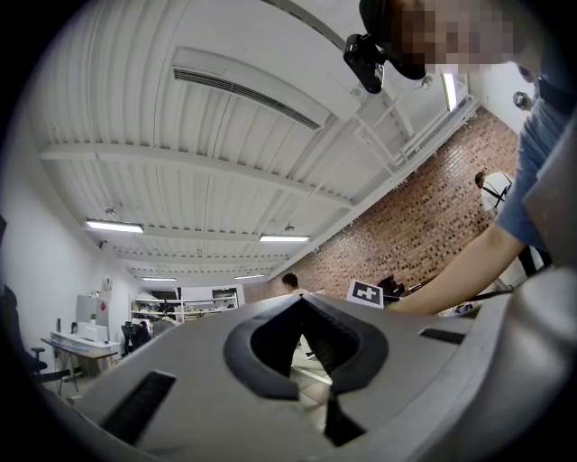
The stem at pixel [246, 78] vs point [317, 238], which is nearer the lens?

Not in view.

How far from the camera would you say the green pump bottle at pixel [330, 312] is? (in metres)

Not in the image.

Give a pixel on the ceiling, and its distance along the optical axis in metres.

[266, 212], 2.62 m

